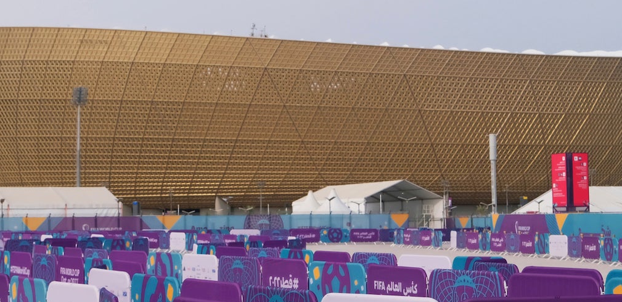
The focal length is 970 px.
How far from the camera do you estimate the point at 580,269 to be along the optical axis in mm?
12671

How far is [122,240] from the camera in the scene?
35.1 metres

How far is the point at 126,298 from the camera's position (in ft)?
41.4

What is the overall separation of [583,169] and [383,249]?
17293 mm

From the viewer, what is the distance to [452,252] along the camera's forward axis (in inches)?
1751

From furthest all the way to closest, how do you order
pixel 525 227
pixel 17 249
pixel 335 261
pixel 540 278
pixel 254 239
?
pixel 525 227 > pixel 254 239 > pixel 17 249 > pixel 335 261 > pixel 540 278

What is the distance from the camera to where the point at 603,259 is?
36.6m

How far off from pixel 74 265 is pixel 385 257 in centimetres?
595

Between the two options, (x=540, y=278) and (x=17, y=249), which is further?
(x=17, y=249)

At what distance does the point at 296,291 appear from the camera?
9.73 metres

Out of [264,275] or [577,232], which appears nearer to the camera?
[264,275]

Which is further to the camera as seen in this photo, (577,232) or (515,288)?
(577,232)

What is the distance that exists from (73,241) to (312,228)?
27187 mm

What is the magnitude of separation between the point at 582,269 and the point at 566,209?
164ft

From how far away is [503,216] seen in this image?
54.1m

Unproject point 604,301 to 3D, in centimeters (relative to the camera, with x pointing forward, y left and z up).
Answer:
(880, -266, -136)

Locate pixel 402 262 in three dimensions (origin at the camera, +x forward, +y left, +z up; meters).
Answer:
(17.71, -1.67, -2.05)

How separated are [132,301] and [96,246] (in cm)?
2050

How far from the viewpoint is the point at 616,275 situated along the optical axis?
1221 cm

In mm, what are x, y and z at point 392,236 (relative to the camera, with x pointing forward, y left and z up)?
(58649, -4935, -5204)

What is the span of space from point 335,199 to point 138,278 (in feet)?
222

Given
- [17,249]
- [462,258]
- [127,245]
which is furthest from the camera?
[127,245]

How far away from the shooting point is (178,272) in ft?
70.9
